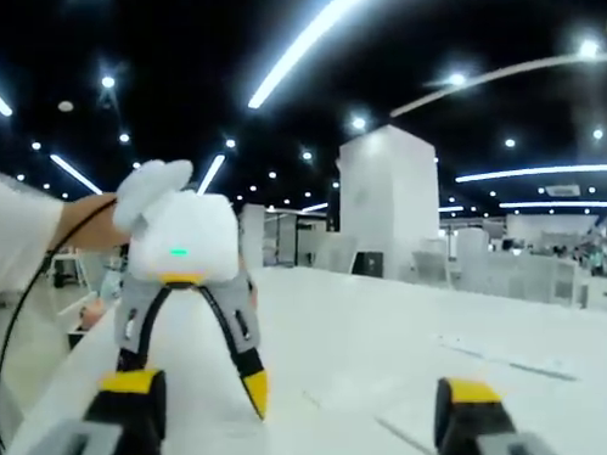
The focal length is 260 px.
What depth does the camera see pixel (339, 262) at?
1.88 m.
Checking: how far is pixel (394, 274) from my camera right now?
2.60 m.
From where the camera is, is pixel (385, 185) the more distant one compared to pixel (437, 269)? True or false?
True.
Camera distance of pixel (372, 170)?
3.02 m.
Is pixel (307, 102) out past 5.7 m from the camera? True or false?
False.
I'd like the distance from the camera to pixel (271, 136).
3.73 m.
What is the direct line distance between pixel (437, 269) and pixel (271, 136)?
2.94 m.
